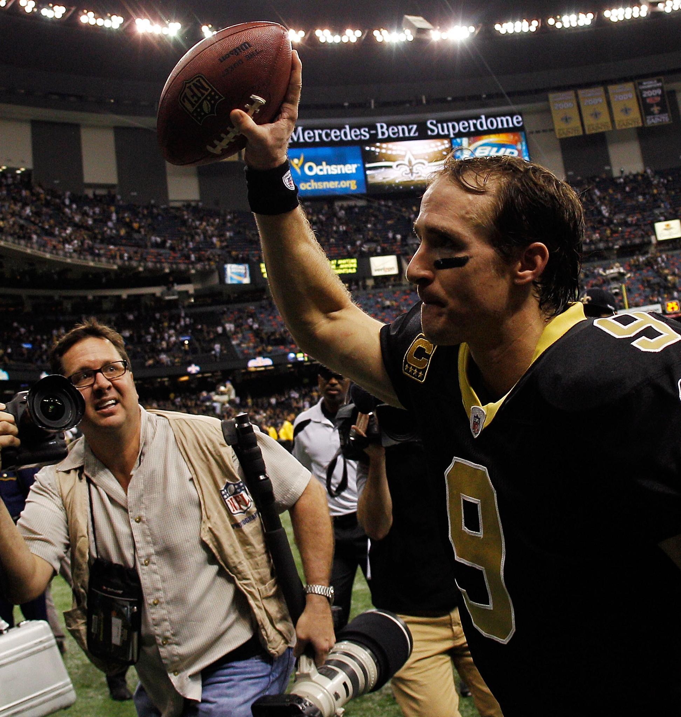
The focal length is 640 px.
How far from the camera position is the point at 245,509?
2.19m

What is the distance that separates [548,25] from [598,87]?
5.58 metres

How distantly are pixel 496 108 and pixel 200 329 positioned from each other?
2165 centimetres

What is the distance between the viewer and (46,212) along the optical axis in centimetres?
2905

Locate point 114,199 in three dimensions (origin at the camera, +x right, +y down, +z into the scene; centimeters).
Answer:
(-1177, -827, 3309)

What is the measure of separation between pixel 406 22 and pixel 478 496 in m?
34.6

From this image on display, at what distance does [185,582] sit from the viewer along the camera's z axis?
6.86 feet

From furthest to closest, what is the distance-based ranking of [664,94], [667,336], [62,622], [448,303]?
[664,94], [62,622], [448,303], [667,336]

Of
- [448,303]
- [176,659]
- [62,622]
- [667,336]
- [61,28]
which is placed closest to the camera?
[667,336]

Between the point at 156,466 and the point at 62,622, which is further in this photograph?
the point at 62,622

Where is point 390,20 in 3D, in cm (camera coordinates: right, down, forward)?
(247, -1687, 3173)

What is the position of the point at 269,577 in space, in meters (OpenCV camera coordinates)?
(-0.24, 0.75, 2.17)

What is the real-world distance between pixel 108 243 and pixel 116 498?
100ft

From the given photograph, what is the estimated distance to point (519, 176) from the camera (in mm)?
1479

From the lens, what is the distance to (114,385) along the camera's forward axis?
2268 mm

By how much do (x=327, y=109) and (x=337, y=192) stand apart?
195 inches

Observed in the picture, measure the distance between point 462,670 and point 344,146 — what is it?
35283 millimetres

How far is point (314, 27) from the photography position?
31.1 m

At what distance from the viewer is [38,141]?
103 ft

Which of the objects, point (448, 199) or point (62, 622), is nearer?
point (448, 199)

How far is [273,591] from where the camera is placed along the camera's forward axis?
215 centimetres

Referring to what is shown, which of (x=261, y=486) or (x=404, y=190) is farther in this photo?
(x=404, y=190)

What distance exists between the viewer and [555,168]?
38.1m
